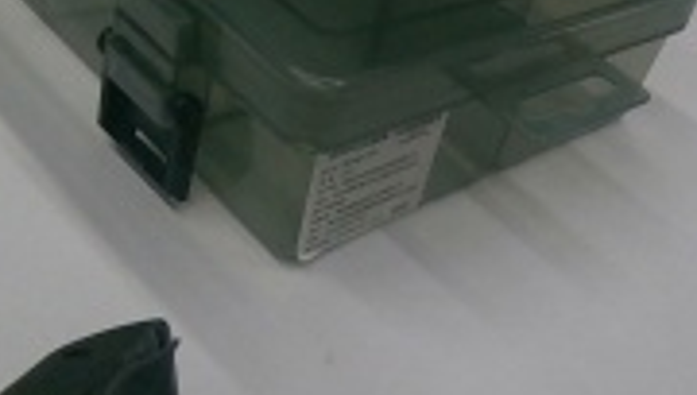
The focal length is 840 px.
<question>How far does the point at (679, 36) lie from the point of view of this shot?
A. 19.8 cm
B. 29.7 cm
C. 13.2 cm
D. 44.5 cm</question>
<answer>B. 29.7 cm</answer>
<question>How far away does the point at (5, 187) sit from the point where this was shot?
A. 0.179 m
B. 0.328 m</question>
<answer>A. 0.179 m</answer>
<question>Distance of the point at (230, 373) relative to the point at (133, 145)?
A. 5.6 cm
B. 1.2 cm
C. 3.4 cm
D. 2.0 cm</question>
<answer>A. 5.6 cm</answer>
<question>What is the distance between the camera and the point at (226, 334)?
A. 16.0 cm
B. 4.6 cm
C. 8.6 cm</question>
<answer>A. 16.0 cm</answer>
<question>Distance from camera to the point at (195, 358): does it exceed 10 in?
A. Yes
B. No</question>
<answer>B. No</answer>
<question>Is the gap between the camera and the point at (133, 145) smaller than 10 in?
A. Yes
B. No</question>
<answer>A. Yes</answer>
